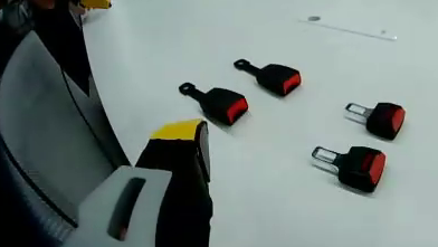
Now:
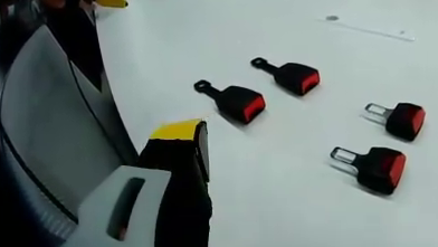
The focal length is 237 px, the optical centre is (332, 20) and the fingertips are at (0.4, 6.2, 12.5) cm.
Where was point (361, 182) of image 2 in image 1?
[342, 181]
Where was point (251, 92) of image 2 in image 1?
[234, 93]
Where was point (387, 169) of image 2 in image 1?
[367, 168]
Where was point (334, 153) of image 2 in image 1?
[315, 153]
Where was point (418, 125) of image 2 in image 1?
[398, 124]
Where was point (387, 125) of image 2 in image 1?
[367, 125]
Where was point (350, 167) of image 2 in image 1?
[331, 166]
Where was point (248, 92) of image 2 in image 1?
[231, 93]
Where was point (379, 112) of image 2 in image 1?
[359, 111]
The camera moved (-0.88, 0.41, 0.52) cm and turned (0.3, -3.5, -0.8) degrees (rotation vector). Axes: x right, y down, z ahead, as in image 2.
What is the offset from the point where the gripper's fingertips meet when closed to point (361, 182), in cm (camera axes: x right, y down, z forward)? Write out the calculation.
Same point in image 1: (342, 181)
Lens distortion: too large to triangulate
Estimated depth ≈ 22.4 cm
Right of the camera ≈ 3.3 cm
Down from the camera ≈ 18.6 cm
Offset = (right, down, depth) - fingertips = (3.3, 18.6, 22.4) - (0.4, 6.2, 12.5) = (2.9, 12.4, 9.9) cm
Would the fingertips close on that exact spot? no
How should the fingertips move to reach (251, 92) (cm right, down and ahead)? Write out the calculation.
Same point in image 1: (234, 93)
Lens distortion: too large to triangulate
Estimated depth ≈ 34.1 cm
Right of the camera ≈ -12.4 cm
Down from the camera ≈ 11.1 cm
Offset = (right, down, depth) - fingertips = (-12.4, 11.1, 34.1) - (0.4, 6.2, 12.5) = (-12.8, 4.9, 21.6) cm
Would the fingertips close on that exact spot? no
